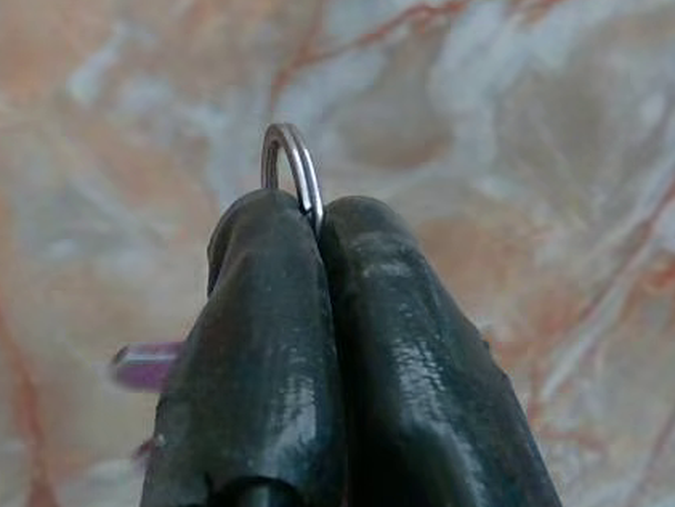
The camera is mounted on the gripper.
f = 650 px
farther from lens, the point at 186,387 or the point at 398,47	The point at 398,47
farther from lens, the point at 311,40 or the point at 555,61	The point at 555,61
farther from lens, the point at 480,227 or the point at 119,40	The point at 480,227
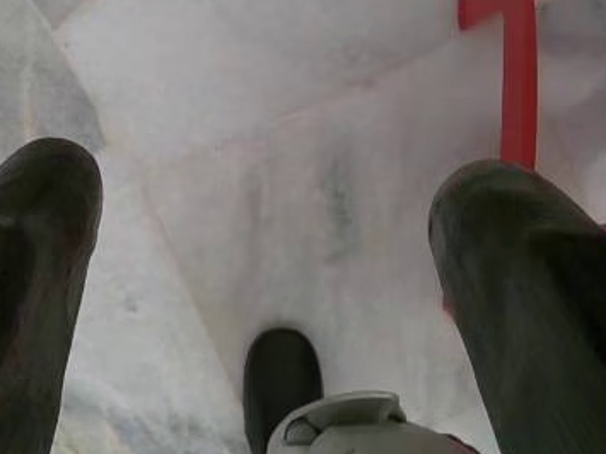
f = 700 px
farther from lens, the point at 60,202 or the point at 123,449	The point at 123,449
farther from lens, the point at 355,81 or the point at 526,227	The point at 355,81
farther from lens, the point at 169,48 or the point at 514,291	The point at 169,48
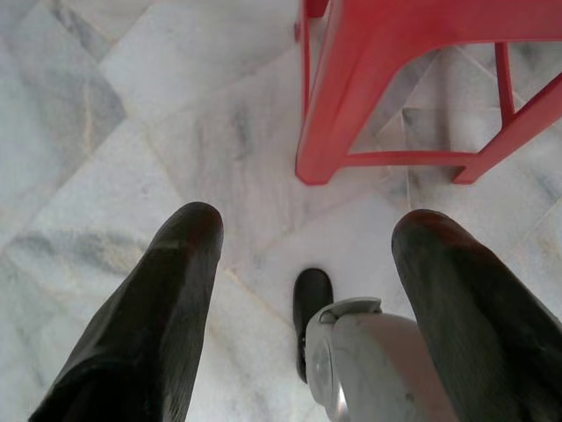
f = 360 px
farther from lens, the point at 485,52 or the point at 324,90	The point at 485,52
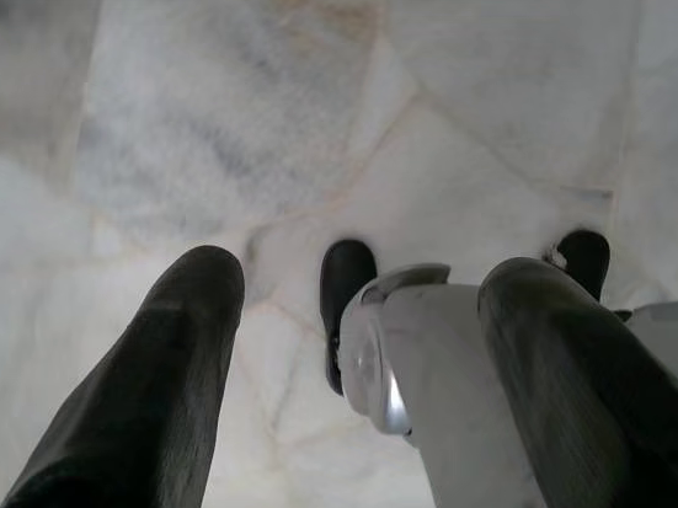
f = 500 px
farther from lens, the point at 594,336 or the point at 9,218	The point at 9,218
